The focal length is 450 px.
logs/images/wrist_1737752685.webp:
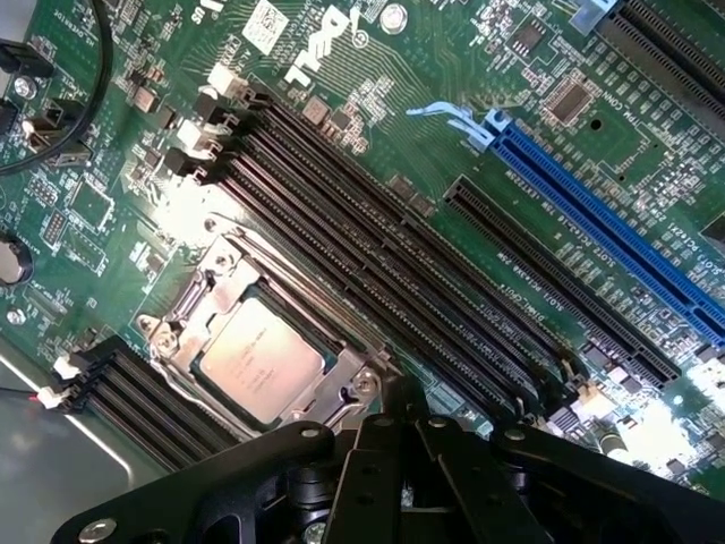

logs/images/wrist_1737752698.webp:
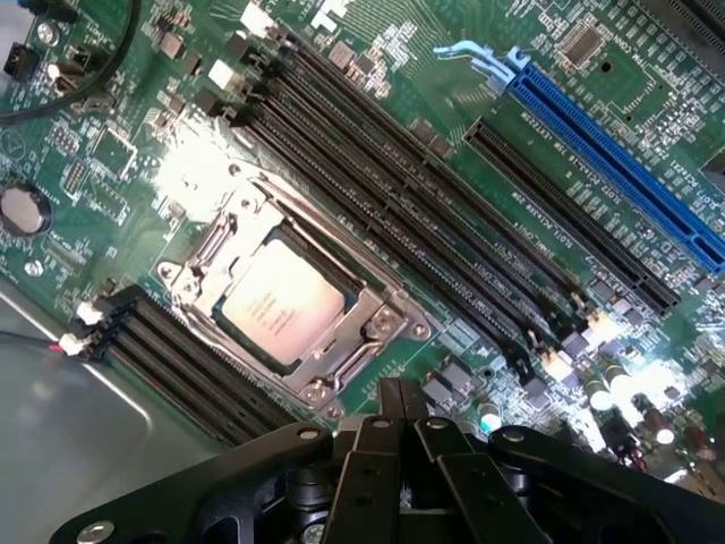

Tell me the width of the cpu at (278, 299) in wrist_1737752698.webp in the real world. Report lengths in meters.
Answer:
0.038 m.
